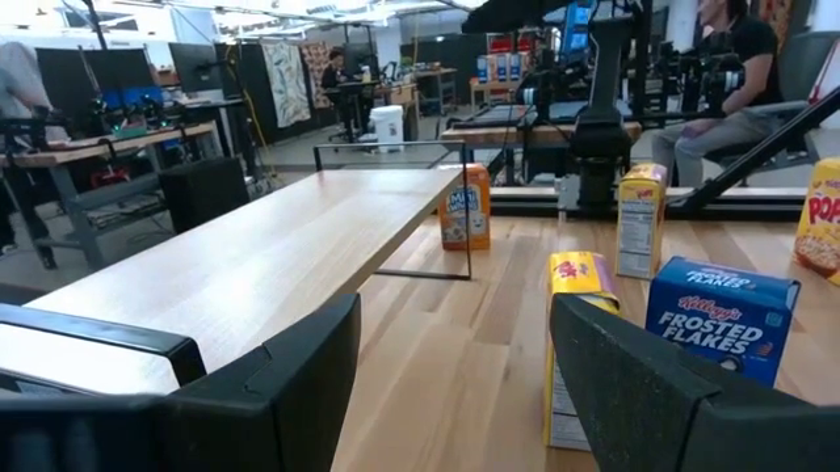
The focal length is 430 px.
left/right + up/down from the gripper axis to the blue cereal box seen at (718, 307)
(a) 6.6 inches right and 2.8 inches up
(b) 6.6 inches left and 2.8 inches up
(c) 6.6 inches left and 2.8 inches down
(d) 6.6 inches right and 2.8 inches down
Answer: (d) 6.6 inches right and 2.8 inches down
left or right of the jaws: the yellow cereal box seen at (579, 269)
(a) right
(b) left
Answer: (a) right
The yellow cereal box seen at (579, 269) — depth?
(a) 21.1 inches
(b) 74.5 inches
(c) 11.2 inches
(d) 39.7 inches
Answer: (c) 11.2 inches
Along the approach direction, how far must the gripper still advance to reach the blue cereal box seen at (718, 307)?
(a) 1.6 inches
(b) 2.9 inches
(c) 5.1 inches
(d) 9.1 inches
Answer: (c) 5.1 inches
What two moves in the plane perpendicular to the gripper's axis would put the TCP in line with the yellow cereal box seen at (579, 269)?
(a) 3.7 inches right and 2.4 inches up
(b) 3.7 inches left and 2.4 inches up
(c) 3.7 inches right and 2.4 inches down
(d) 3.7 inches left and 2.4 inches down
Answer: (c) 3.7 inches right and 2.4 inches down
